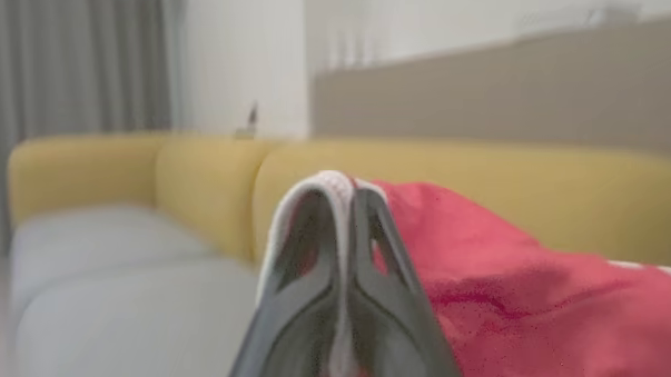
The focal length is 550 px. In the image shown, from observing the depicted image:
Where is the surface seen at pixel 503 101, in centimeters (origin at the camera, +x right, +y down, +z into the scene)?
(35.7, -18.5, 114.3)

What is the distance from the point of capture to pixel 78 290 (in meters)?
1.269

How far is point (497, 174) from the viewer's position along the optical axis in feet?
2.710

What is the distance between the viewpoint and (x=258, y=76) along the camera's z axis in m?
2.224

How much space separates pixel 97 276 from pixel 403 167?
83.9 cm

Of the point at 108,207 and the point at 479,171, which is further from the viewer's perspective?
the point at 108,207

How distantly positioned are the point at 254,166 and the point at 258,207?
0.139m

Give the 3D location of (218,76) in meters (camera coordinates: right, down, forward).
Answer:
(-0.572, -0.553, 2.649)

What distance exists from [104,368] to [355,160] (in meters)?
0.615

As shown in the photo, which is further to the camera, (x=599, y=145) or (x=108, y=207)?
(x=108, y=207)

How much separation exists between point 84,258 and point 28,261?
260 millimetres

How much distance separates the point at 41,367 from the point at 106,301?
24.5cm

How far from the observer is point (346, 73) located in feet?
5.484

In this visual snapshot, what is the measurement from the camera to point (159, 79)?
11.462 ft

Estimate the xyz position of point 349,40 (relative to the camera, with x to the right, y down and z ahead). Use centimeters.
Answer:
(5.0, -51.4, 186.3)

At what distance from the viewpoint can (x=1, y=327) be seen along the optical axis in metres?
1.996

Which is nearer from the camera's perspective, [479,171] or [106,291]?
[479,171]

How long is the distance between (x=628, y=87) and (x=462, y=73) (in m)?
0.409

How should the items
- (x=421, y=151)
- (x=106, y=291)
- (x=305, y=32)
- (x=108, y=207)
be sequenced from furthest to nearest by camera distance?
(x=108, y=207) → (x=305, y=32) → (x=106, y=291) → (x=421, y=151)

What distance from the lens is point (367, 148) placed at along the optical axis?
3.969 feet

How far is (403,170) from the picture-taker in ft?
3.313

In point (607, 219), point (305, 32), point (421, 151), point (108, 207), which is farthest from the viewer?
point (108, 207)

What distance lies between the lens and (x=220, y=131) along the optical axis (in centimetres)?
270.6
